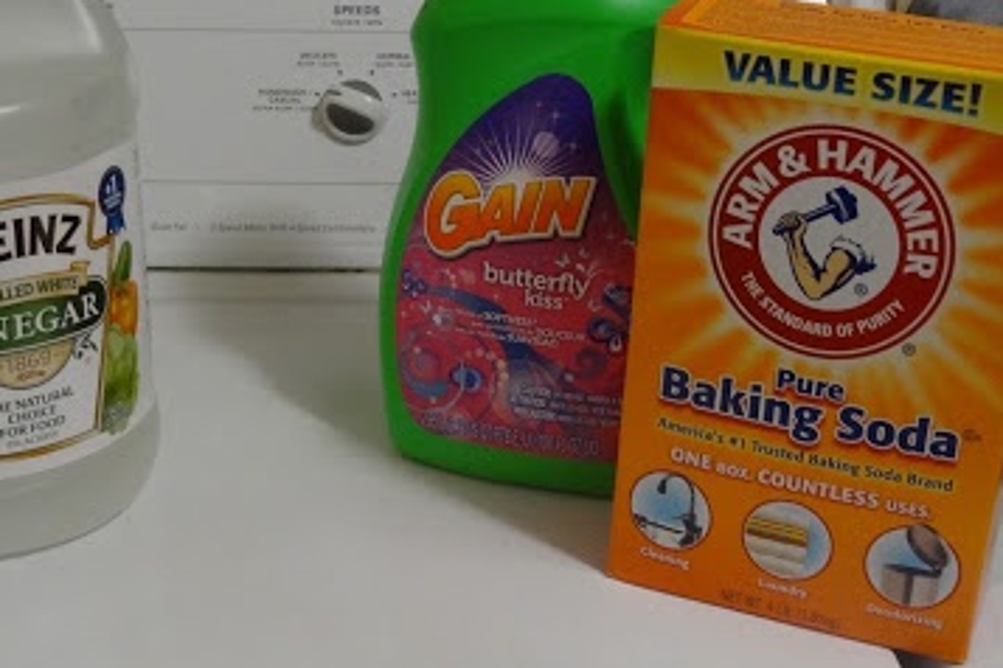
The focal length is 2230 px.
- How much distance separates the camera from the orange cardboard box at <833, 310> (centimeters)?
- ~82.9 cm.
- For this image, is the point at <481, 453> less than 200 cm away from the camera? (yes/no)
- Yes.
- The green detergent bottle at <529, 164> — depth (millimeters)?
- ~916 mm.
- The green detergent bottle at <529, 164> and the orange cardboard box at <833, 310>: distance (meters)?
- ~0.150 m.
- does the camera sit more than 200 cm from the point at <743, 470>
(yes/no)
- No.
